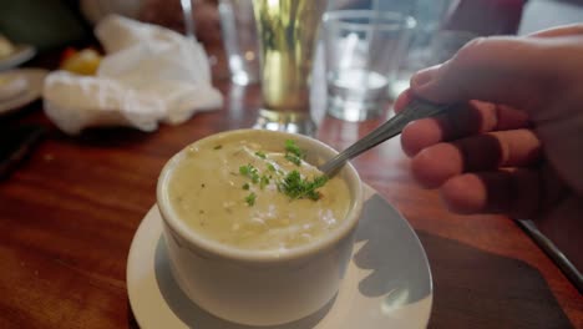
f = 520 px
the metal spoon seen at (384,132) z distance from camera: 10.4 in.
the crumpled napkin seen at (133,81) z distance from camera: 17.3 in.
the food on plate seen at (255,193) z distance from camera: 9.9 in.
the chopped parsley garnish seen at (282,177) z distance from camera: 10.5 in.
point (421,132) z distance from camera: 10.4 in.
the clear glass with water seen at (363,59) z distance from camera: 18.3 in.
